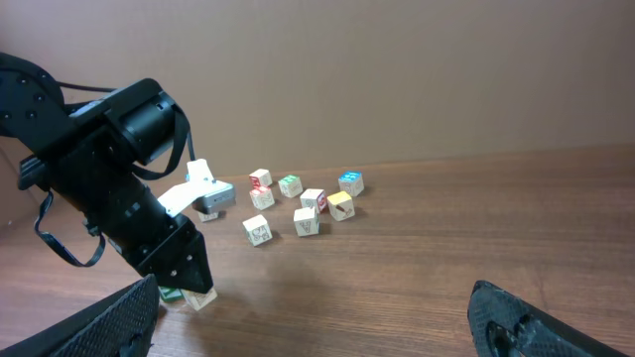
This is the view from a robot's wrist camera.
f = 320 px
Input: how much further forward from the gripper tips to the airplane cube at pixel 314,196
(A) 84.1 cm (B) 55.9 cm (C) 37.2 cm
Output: (C) 37.2 cm
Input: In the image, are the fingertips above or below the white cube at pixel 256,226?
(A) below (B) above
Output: (A) below
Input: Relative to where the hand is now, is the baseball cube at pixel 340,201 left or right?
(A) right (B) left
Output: (A) right
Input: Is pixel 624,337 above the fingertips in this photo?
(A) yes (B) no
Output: (B) no
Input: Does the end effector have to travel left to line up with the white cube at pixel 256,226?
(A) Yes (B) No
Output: (A) Yes
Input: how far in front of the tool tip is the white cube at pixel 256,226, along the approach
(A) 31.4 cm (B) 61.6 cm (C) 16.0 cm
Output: (A) 31.4 cm
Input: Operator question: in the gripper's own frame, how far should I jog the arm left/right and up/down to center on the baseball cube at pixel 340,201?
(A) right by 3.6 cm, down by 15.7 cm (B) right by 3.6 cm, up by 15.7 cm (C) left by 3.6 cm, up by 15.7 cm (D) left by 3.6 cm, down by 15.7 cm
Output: (A) right by 3.6 cm, down by 15.7 cm
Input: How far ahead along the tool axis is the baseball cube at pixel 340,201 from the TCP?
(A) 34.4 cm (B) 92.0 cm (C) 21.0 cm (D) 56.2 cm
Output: (A) 34.4 cm
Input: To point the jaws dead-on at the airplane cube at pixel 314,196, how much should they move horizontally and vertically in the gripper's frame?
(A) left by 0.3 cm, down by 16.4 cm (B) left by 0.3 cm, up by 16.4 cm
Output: (A) left by 0.3 cm, down by 16.4 cm
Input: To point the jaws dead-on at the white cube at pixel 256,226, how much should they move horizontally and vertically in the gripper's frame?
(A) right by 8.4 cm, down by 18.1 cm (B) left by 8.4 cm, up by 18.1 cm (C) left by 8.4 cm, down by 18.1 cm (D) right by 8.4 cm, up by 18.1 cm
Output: (C) left by 8.4 cm, down by 18.1 cm
